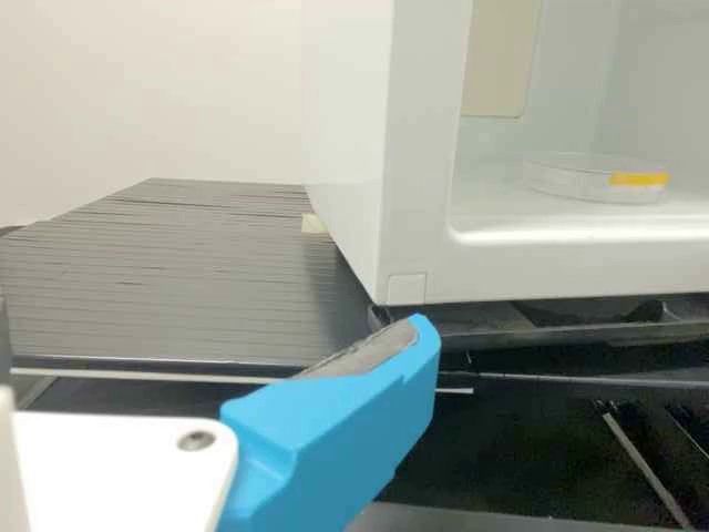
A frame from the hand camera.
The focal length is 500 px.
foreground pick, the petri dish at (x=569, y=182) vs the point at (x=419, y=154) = point at (x=419, y=154)
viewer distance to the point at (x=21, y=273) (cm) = 38.6
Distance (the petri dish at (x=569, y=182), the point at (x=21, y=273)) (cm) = 40.6
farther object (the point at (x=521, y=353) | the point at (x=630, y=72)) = point at (x=630, y=72)
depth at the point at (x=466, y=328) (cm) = 26.1
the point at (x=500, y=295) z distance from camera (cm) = 26.1
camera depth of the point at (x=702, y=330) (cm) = 27.9
